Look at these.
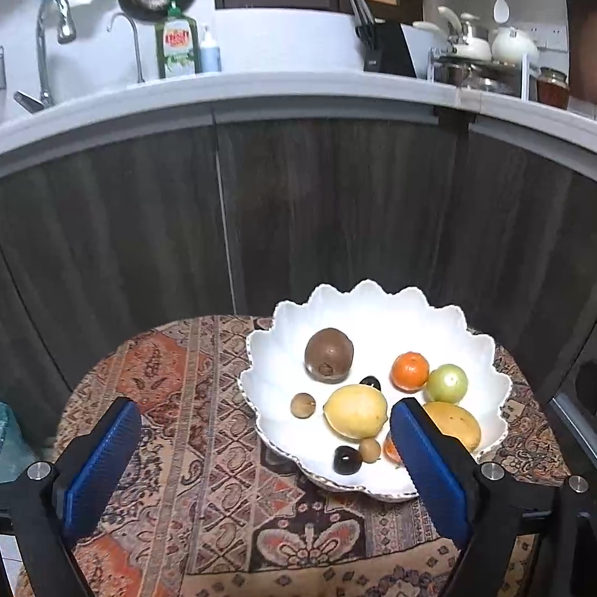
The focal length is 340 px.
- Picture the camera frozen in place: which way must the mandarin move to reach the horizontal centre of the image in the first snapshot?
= left
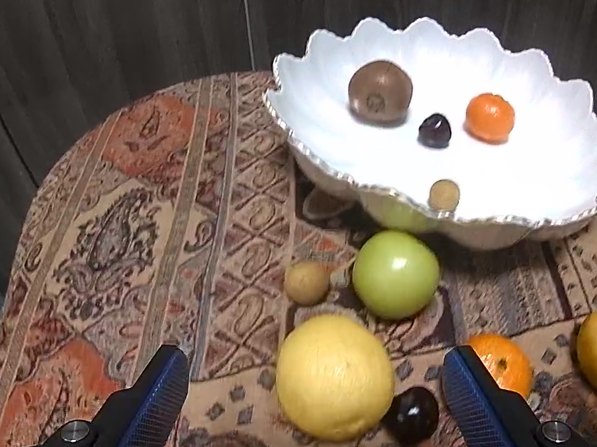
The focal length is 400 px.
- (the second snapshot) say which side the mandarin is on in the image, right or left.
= right
